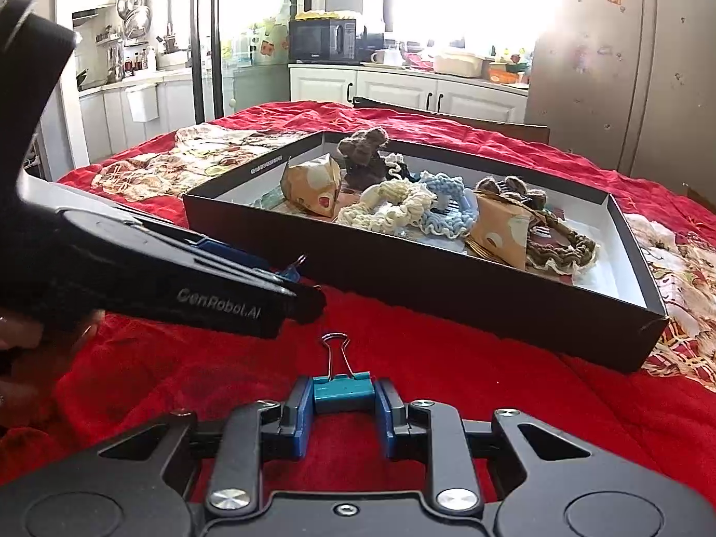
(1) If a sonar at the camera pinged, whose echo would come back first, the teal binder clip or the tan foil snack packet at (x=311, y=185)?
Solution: the teal binder clip
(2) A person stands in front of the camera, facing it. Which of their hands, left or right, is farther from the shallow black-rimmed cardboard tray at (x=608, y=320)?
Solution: right
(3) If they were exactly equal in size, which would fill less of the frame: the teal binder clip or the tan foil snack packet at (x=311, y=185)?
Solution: the tan foil snack packet
